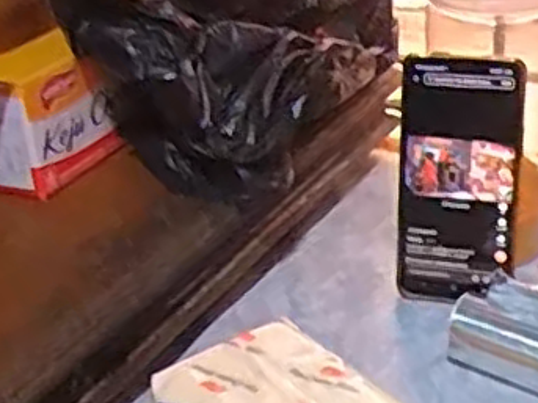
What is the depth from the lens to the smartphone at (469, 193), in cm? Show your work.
Opposite edges: (463, 56), (451, 302)
True size parallel to the image plane ~ 16.1 cm
Size in the image = sqrt((463 - 451)**2 + (302 - 56)**2) = 246 px
Focal length ~ 920 px
Depth = focal length * true size / size in the image = 920 * 16.1 / 246 = 60.2 cm
